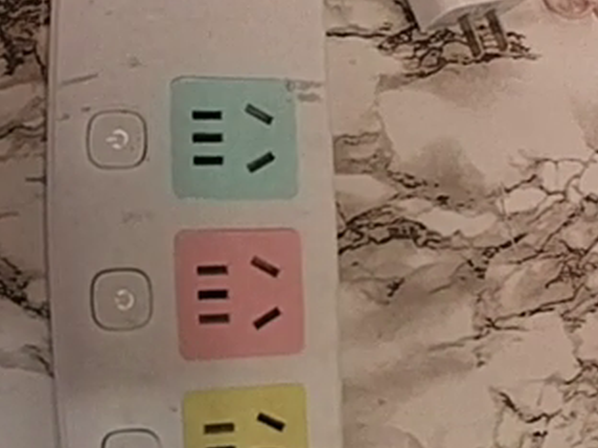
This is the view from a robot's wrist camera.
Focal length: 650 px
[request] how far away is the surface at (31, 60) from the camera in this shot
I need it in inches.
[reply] 7.4
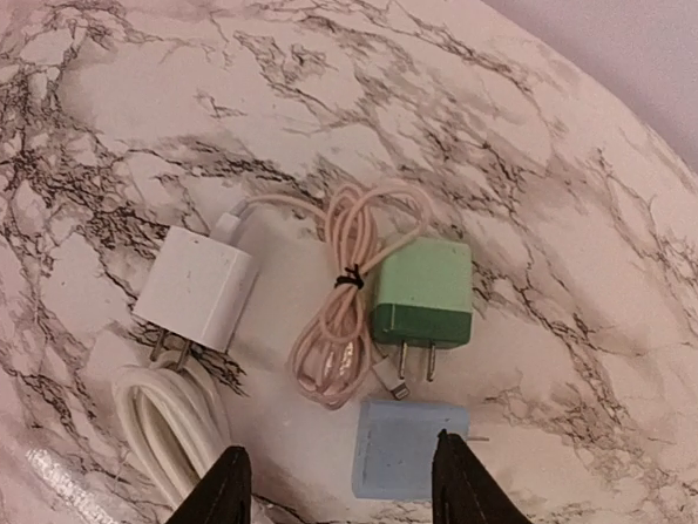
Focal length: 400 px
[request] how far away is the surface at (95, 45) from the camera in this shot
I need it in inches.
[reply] 8.7
